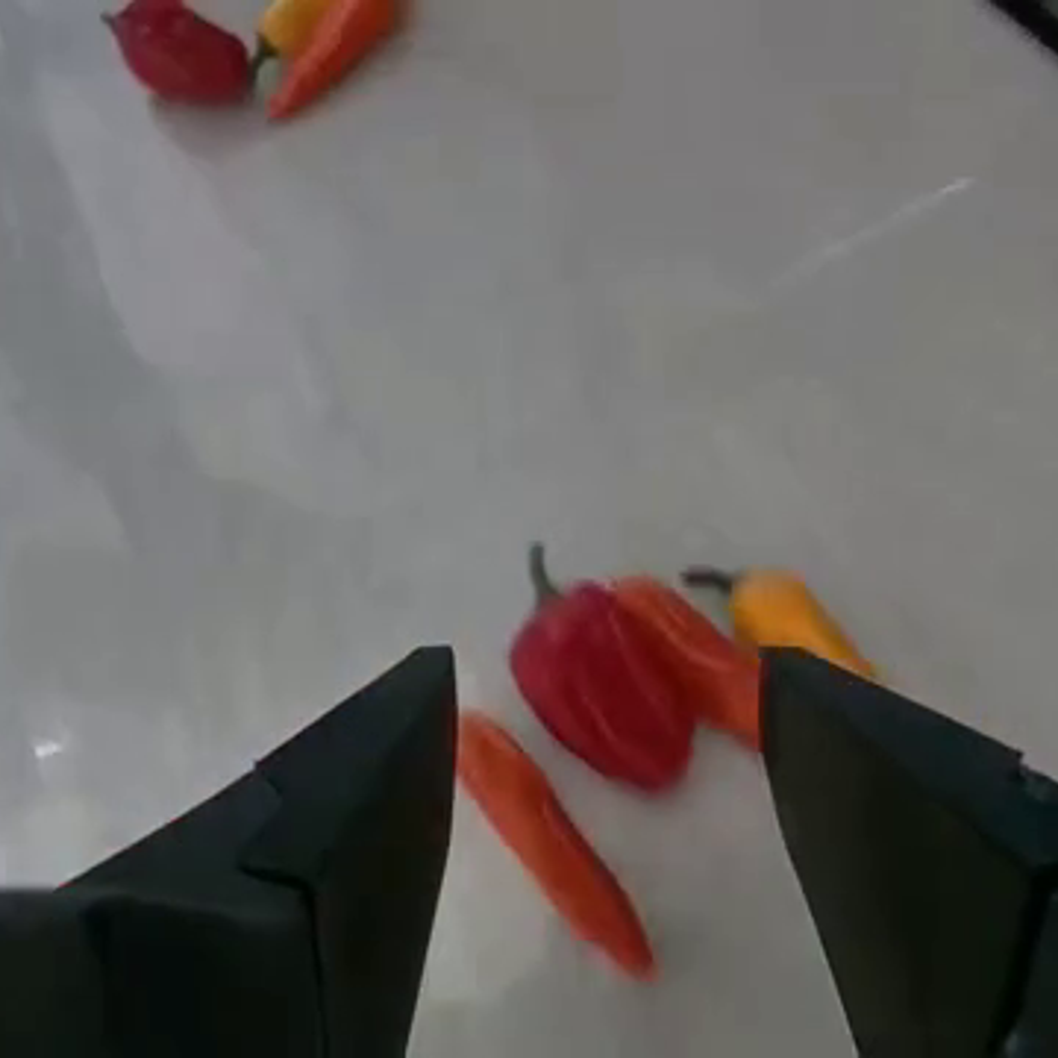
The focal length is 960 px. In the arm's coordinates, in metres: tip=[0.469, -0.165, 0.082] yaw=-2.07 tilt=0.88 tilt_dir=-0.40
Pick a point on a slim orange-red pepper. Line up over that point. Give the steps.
Slim orange-red pepper: at (553, 839)
Where the gripper would land: (634, 845)
Gap right in the image ≈ -0.013 m
Gap up in the image ≈ 0.000 m
Image right, in the arm's axes = (cos(yaw), sin(yaw)) = (cos(-2.07), sin(-2.07)) = (-0.479, -0.878)
Image up, in the arm's axes = (-sin(yaw), cos(yaw)) = (0.878, -0.479)
Move = gap right × image right + gap up × image up = -0.013 × (-0.479, -0.878) + 0.000 × (0.878, -0.479) = (0.006, 0.011) m
New position = tip + move = (0.469, -0.165) + (0.006, 0.011) = (0.475, -0.154) m
Length of the move = √(0.006² + 0.011²) = 0.013 m
Already lined up (within 0.02 m)? 0.013 < 0.02, so yes
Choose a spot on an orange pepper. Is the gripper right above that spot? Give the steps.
Orange pepper: at (786, 615)
Where the gripper would land: (634, 845)
Gap right in the image ≈ 0.030 m
Gap up in the image ≈ 0.038 m
Image right, in the arm's axes = (cos(yaw), sin(yaw)) = (cos(-2.07), sin(-2.07)) = (-0.479, -0.878)
Image up, in the arm's axes = (-sin(yaw), cos(yaw)) = (0.878, -0.479)
Move = gap right × image right + gap up × image up = 0.030 × (-0.479, -0.878) + 0.038 × (0.878, -0.479) = (0.019, -0.045) m
New position = tip + move = (0.469, -0.165) + (0.019, -0.045) = (0.488, -0.210) m
Length of the move = √(0.019² + (-0.045)²) = 0.049 m
Lined up (within 0.02 m)? 0.049 ≥ 0.02, so no
